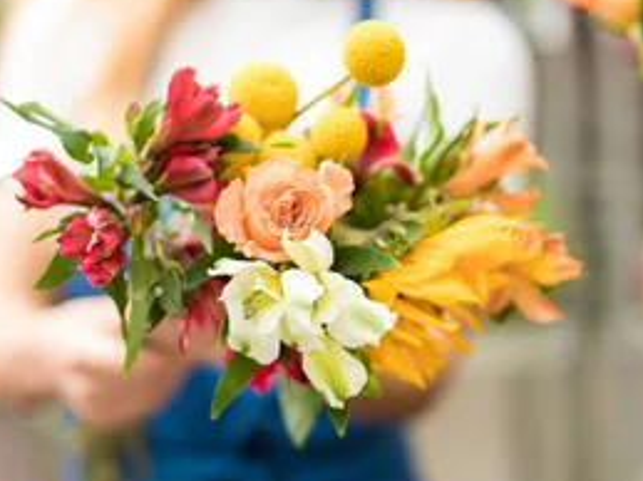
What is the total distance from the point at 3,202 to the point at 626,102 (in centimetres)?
106

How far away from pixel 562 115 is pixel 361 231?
4.79ft

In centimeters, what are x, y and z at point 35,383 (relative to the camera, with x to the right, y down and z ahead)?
(-21, 11, 119)

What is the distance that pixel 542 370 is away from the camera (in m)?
2.18

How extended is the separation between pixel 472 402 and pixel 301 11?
966 mm

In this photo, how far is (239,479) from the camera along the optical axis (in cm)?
130

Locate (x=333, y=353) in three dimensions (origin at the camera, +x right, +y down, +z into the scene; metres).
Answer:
(0.00, 0.04, 0.58)

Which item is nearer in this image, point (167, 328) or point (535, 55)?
point (167, 328)

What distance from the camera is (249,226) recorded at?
0.59m

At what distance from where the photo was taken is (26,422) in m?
2.00

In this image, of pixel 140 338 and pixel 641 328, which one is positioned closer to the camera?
pixel 140 338

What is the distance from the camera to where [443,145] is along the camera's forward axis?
662 millimetres

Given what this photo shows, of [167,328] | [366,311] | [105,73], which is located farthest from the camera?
[105,73]

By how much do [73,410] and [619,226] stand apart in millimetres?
1078

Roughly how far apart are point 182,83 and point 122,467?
0.72 m

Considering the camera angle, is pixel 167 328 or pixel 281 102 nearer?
pixel 281 102

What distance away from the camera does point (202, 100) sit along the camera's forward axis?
0.60 meters

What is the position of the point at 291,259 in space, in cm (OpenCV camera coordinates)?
(-1, 1, 58)

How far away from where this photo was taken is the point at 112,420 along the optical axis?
3.51ft

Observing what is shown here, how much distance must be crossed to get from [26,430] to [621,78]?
87 centimetres

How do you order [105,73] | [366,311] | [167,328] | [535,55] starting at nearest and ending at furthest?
[366,311] < [167,328] < [105,73] < [535,55]

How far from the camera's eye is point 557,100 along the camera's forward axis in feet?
6.76

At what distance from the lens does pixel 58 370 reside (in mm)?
1110
